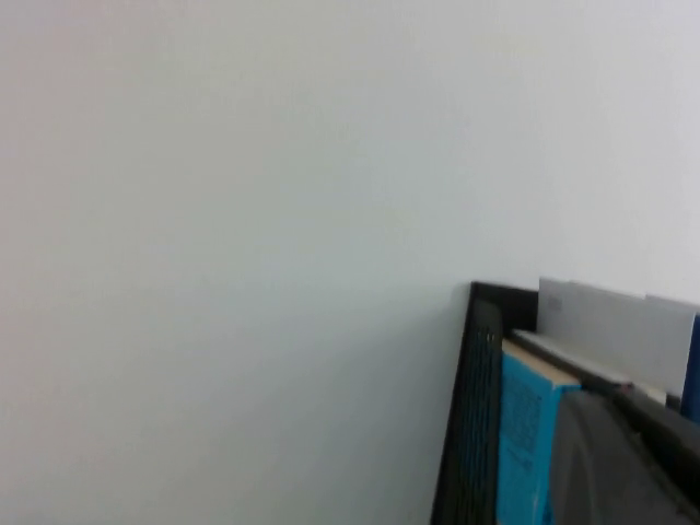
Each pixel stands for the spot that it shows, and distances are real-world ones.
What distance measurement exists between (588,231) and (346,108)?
10.21 inches

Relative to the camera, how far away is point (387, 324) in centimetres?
62.8

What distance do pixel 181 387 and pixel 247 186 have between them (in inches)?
7.65

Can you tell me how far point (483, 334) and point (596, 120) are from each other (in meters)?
0.23

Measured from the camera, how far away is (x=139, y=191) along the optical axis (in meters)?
0.59

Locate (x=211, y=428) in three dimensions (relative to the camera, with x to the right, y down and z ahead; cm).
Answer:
(-12.9, 14.8, 61.9)

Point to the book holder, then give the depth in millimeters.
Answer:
(473, 416), 571 millimeters

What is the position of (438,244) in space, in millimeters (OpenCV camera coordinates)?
(82, -23, 625)

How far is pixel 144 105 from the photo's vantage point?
0.58 meters

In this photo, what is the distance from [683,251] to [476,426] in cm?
28.1

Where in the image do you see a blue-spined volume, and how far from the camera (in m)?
(531, 439), 0.451 m

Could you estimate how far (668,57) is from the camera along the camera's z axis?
630 millimetres

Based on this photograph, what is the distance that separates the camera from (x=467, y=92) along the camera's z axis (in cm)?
61.4

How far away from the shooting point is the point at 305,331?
62.0cm

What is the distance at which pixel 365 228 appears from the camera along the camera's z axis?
61.6 cm

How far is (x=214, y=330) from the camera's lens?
61.0cm
